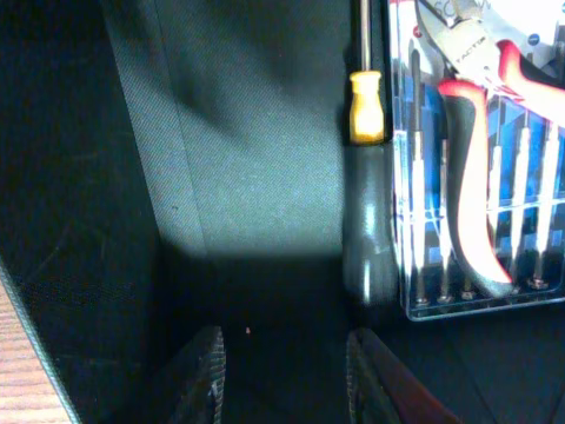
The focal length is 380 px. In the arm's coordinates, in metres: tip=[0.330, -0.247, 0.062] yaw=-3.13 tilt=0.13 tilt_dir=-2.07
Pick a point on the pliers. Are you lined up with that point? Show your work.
Pliers: pixel (491, 70)
Where the gripper would land: (276, 236)
Error right in the picture ≈ 0.067 m
Error up in the picture ≈ 0.066 m
Picture right, in the arm's axes = (cos(yaw), sin(yaw)) = (cos(-3.13), sin(-3.13)) = (-1.000, -0.012)
Picture up, in the arm's axes = (-sin(yaw), cos(yaw)) = (0.012, -1.000)
Move = error right × picture right + error up × picture up = 0.067 × (-1.000, -0.012) + 0.066 × (0.012, -1.000) = (-0.066, -0.067) m
Target = tip + move = (0.330, -0.247) + (-0.066, -0.067) = (0.264, -0.314) m
Distance to move = √((-0.066)² + (-0.067)²) = 0.094 m
Lined up (within 0.02 m)? 0.094 ≥ 0.02, so no
